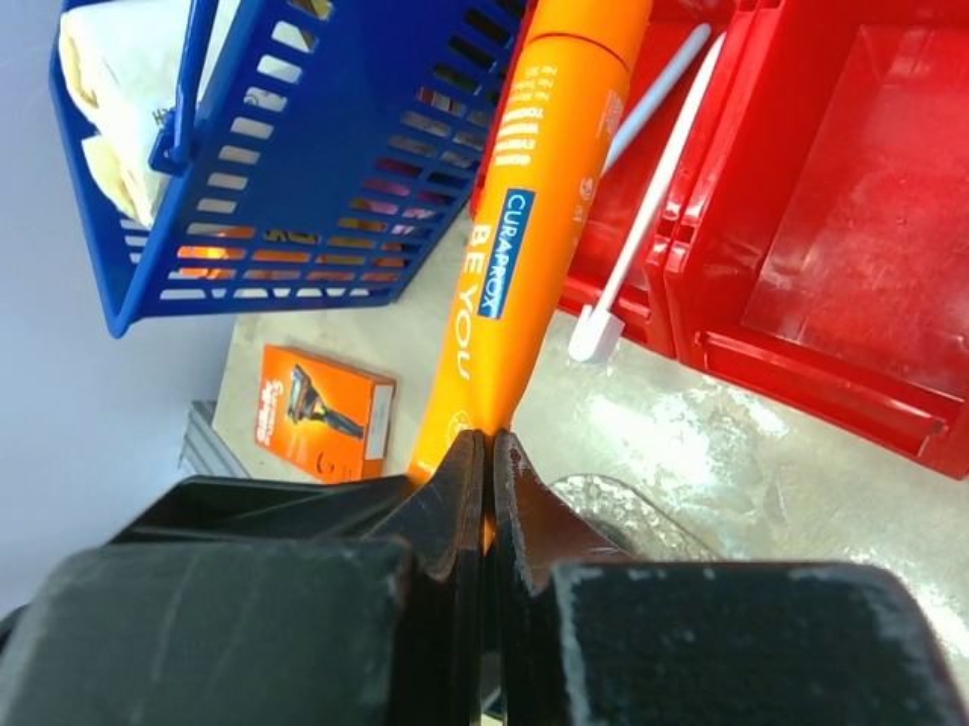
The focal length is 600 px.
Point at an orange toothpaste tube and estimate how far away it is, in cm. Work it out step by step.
Position in the image: (570, 82)
Edge pixels: (474, 224), (573, 253)
Span in pixels = √((573 − 474)² + (253 − 224)²) = 103 px
Real span ≈ 2.6 cm
Depth = focal length × real span / span in pixels = 600 × 2.6 / 103 = 15.1 cm
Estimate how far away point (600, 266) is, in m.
0.348
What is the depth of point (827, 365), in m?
0.245
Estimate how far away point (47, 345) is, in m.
0.595
